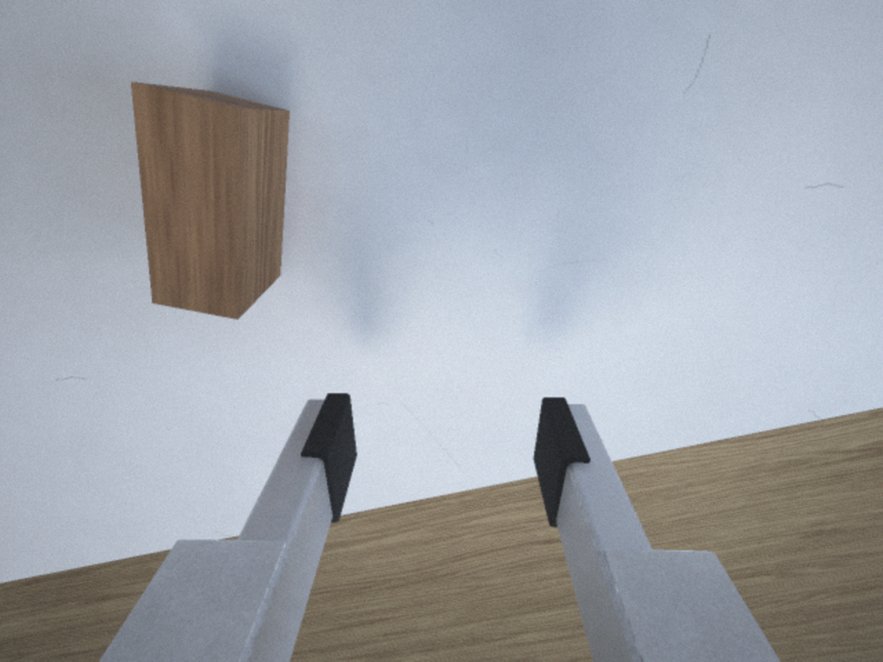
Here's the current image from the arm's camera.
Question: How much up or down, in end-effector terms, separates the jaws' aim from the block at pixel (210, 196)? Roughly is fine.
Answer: up 7 cm

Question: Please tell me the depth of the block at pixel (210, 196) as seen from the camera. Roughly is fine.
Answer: approximately 11 cm

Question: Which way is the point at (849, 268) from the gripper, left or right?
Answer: right

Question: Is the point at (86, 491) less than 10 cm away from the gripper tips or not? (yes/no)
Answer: no

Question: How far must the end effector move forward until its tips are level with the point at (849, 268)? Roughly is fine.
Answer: approximately 5 cm

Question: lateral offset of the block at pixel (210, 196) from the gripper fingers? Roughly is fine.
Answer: left 6 cm

